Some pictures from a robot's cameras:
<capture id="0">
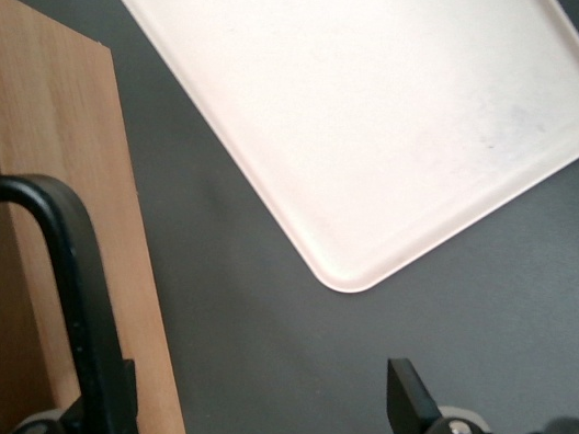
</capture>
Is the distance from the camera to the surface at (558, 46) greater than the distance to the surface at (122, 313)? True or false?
True
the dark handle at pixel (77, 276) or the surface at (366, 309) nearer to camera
The dark handle at pixel (77, 276)
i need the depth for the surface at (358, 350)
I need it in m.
0.385 m
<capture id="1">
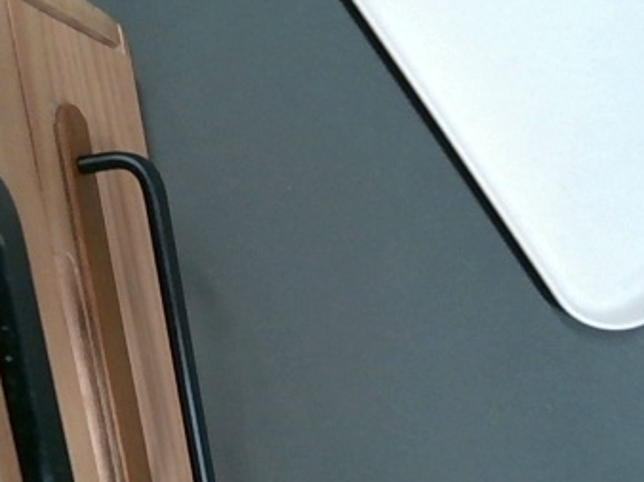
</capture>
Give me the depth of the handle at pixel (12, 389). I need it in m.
0.149 m
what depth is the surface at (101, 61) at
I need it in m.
0.350 m
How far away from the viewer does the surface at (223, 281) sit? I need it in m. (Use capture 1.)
0.429 m
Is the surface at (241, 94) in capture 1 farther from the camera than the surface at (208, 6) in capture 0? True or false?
True
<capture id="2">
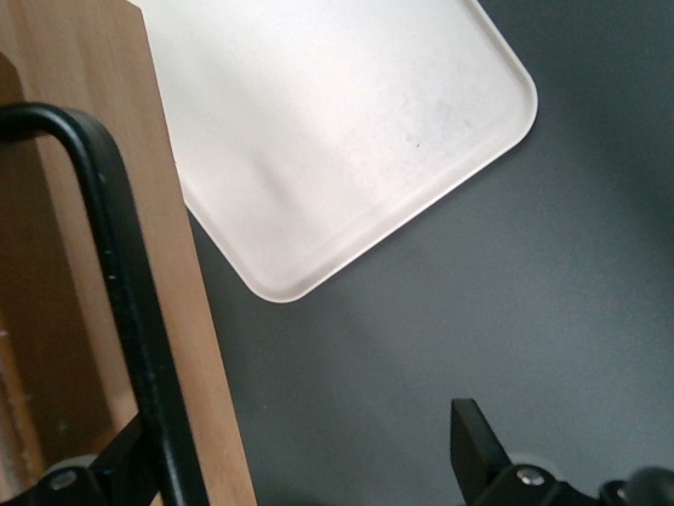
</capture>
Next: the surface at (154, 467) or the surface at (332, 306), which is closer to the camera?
The surface at (154, 467)
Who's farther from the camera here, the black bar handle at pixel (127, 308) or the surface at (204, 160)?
The surface at (204, 160)
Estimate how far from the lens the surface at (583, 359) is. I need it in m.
0.370 m
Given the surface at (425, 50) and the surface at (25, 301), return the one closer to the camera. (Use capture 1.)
The surface at (25, 301)
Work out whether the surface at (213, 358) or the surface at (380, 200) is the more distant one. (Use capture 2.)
The surface at (380, 200)
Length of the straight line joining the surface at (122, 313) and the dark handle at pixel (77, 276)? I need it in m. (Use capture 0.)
0.088 m
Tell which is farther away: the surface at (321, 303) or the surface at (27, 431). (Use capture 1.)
The surface at (321, 303)
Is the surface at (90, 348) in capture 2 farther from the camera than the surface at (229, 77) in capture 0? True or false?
False
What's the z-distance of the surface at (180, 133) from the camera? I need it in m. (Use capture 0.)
0.374 m
